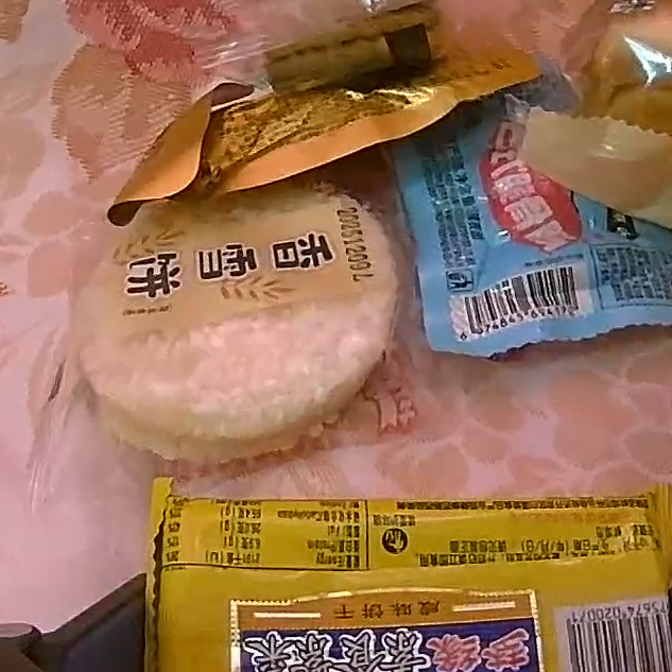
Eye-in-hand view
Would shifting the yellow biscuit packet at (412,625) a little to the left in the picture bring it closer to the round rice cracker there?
yes
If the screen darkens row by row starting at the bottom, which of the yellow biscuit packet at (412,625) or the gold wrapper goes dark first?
the yellow biscuit packet
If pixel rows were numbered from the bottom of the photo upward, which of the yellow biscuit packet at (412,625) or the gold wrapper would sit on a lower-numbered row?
the yellow biscuit packet
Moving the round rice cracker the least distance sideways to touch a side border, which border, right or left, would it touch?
left
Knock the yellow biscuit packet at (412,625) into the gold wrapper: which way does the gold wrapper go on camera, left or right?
left
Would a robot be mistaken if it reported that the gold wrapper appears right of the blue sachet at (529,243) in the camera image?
yes
